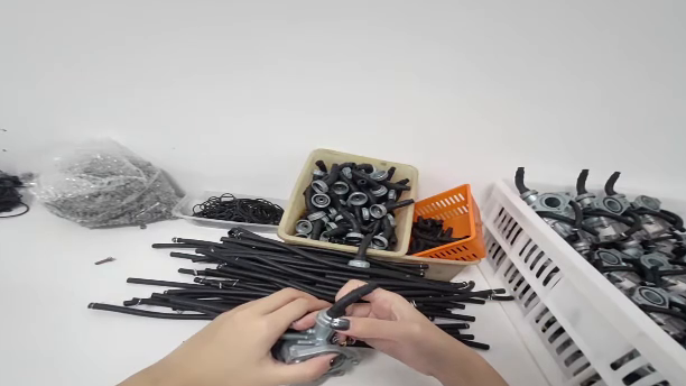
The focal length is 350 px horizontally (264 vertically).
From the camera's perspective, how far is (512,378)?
31.1 centimetres

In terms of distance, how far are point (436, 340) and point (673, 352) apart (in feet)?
0.509

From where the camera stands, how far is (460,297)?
0.379 metres

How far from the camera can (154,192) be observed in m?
0.487

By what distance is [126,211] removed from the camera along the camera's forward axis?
1.497 feet

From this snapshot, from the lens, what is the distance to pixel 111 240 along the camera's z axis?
0.442 meters

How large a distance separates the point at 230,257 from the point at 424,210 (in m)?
0.289

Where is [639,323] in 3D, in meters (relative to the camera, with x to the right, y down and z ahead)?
(0.220, 0.127, 0.238)

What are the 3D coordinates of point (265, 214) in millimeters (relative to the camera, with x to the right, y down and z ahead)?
(-113, 44, 522)

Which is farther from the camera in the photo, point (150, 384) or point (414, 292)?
point (414, 292)

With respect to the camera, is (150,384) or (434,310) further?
(434,310)

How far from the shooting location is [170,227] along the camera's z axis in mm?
481

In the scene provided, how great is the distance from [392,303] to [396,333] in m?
0.042

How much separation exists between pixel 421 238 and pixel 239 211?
10.28 inches

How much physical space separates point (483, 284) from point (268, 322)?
1.077 ft

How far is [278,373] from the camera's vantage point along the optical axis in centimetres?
22.0

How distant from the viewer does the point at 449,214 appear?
0.523 metres

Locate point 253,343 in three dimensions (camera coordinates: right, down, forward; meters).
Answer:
(-0.064, 0.141, 0.230)

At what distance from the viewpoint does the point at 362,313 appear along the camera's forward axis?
28.2 cm

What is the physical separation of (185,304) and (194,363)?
116mm
